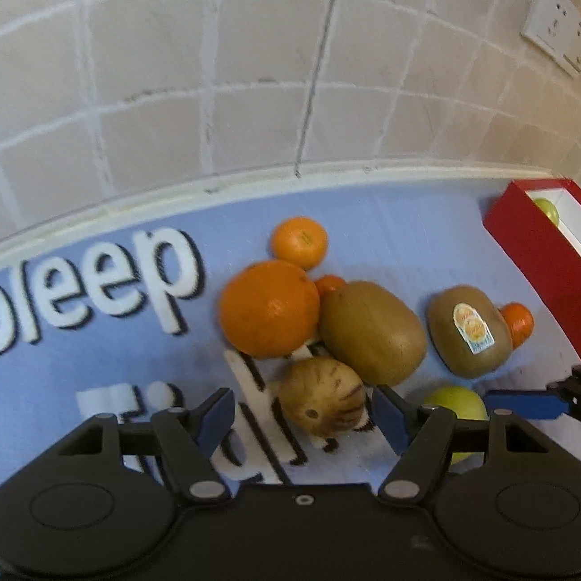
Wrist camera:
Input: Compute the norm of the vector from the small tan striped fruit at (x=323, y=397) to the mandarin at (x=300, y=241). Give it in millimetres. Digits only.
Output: 108
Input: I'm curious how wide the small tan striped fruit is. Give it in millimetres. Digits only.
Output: 43
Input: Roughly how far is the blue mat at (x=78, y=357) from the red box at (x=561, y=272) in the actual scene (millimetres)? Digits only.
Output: 402
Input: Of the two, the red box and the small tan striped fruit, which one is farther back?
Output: red box
